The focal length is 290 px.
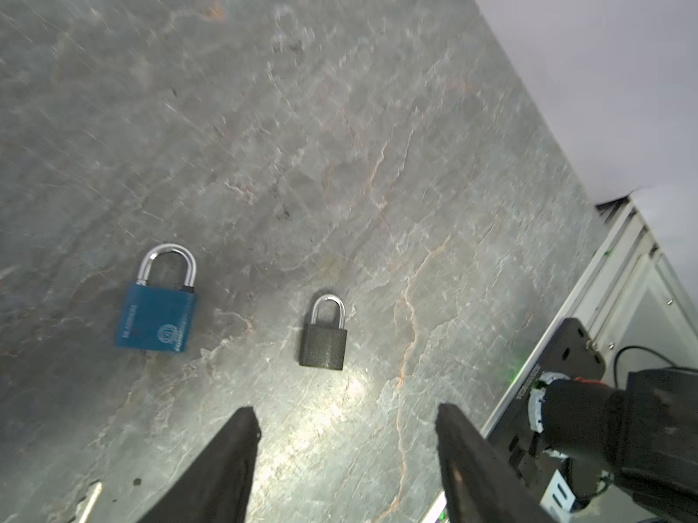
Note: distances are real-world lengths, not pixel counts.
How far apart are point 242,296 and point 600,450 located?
288 mm

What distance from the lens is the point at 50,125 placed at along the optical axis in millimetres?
179

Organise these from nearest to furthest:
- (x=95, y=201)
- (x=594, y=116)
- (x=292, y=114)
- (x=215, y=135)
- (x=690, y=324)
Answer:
1. (x=95, y=201)
2. (x=215, y=135)
3. (x=292, y=114)
4. (x=594, y=116)
5. (x=690, y=324)

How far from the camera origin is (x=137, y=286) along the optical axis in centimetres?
17.4

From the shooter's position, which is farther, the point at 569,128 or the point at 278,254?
the point at 569,128

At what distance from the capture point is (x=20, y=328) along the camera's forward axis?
0.526 ft

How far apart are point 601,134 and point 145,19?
503 mm

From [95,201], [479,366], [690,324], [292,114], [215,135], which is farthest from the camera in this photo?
[690,324]

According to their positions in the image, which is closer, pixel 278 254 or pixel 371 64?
pixel 278 254

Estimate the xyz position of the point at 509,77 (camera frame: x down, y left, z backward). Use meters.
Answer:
(-0.215, -0.200, -0.369)

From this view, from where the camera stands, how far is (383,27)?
30.0 centimetres

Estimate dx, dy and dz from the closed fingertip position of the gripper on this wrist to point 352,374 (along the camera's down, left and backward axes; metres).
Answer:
(0.033, -0.005, -0.135)

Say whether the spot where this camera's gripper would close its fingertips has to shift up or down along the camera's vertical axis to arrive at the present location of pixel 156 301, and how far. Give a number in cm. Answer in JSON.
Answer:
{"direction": "up", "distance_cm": 2.7}

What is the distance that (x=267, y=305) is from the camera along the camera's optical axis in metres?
0.213

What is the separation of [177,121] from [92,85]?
53 millimetres

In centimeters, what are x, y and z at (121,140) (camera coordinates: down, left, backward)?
(-7.6, 15.4, -19.3)

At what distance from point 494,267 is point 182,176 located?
0.292 m

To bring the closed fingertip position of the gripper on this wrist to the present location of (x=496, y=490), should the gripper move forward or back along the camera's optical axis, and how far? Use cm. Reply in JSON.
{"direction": "back", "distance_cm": 3.1}

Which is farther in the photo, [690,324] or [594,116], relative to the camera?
[690,324]

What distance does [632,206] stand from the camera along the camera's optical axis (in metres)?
0.426

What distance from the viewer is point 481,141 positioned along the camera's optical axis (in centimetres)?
32.9

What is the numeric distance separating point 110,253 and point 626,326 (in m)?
0.537

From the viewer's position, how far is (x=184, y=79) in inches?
8.47

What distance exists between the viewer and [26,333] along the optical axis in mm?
161

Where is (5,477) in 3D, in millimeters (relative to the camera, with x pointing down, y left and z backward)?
(105, 179, -150)

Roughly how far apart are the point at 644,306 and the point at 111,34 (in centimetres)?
62.4

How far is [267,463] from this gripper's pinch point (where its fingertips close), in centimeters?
13.9
